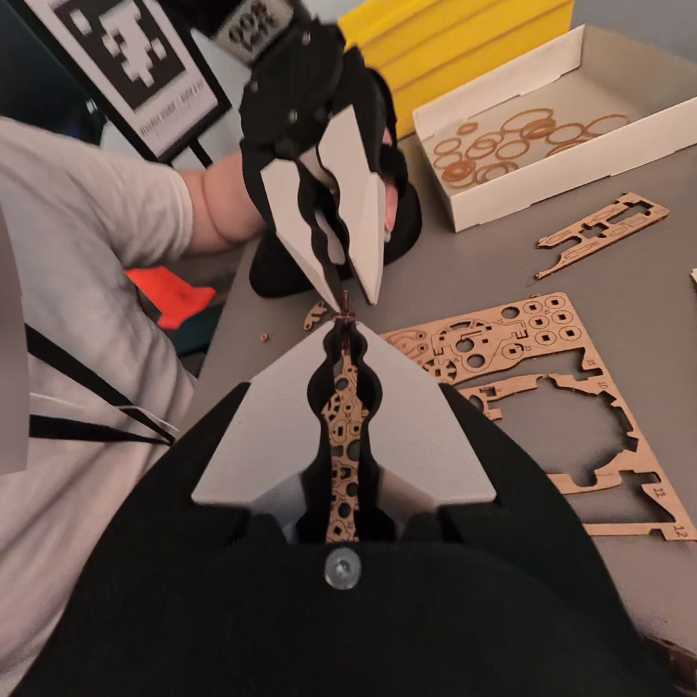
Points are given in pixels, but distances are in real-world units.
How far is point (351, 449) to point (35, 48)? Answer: Around 67.6 inches.
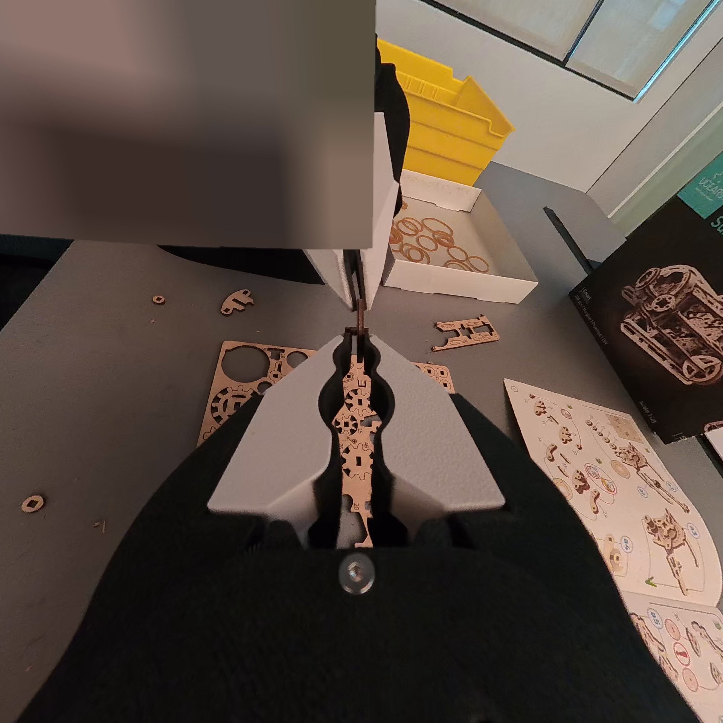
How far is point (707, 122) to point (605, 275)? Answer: Around 133.9 inches.
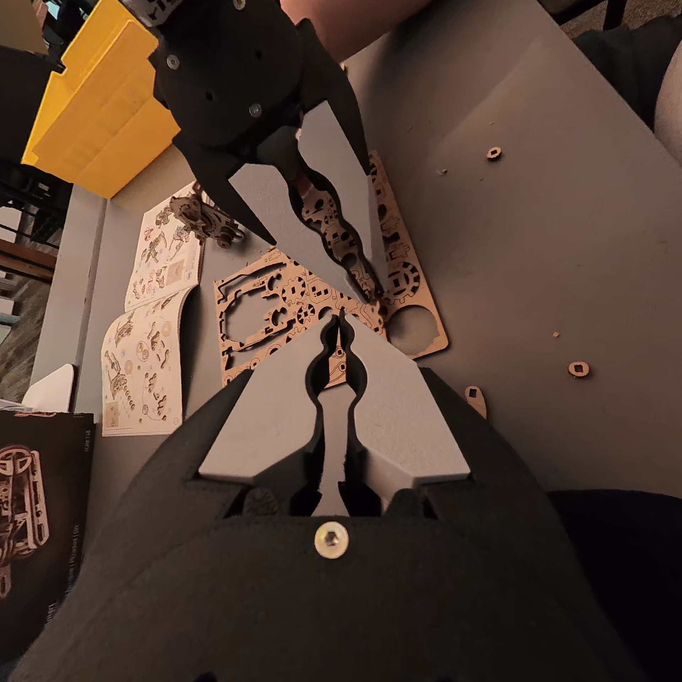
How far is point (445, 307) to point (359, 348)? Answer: Around 3.5 inches.
